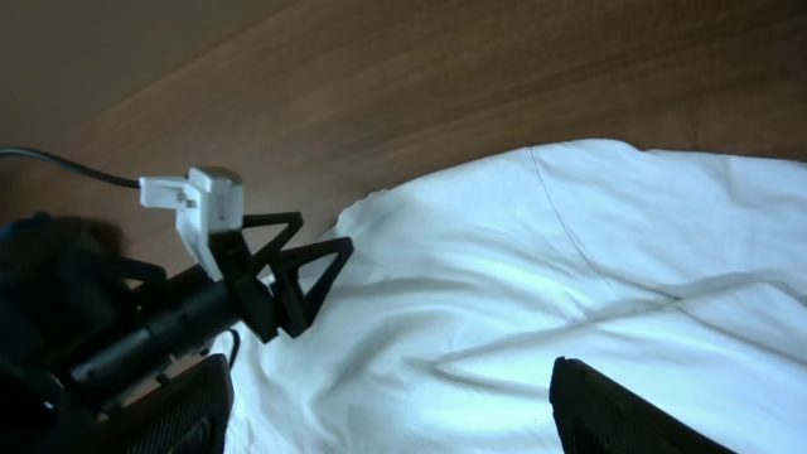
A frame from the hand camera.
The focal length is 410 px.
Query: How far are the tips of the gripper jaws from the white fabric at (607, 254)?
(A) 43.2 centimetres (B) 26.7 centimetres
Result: (B) 26.7 centimetres
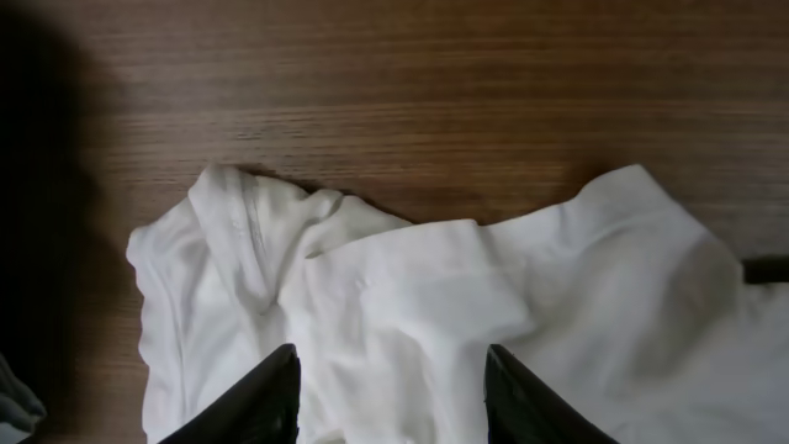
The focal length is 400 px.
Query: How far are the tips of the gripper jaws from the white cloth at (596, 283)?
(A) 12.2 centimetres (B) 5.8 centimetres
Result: (A) 12.2 centimetres
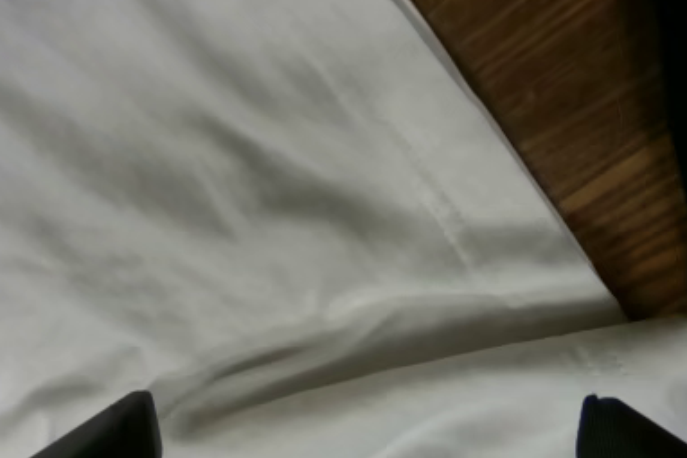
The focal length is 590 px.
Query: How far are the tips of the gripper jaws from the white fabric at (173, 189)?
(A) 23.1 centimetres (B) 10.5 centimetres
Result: (B) 10.5 centimetres
